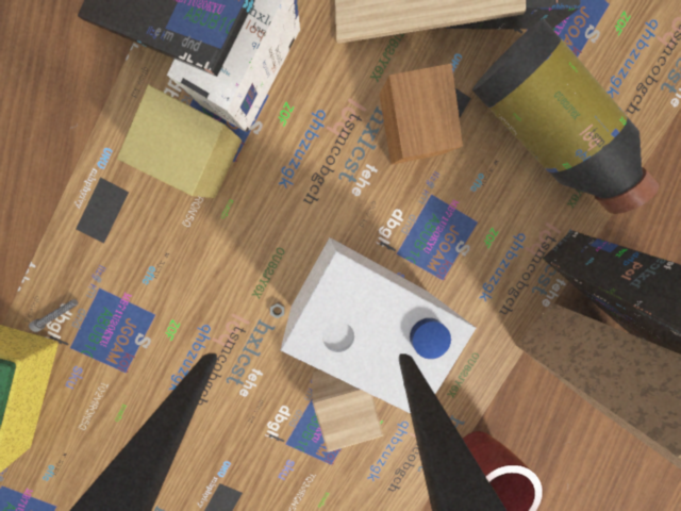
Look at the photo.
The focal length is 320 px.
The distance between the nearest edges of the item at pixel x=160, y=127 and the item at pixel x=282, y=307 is 0.084 meters.
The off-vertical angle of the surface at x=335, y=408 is 90°.
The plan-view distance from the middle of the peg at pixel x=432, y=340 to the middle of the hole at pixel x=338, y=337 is 0.047 meters.
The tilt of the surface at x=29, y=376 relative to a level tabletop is 90°.
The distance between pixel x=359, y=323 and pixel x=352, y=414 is 0.083 meters.
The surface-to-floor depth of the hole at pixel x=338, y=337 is 0.004 meters.
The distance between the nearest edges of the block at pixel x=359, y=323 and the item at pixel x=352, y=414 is 0.011 meters.
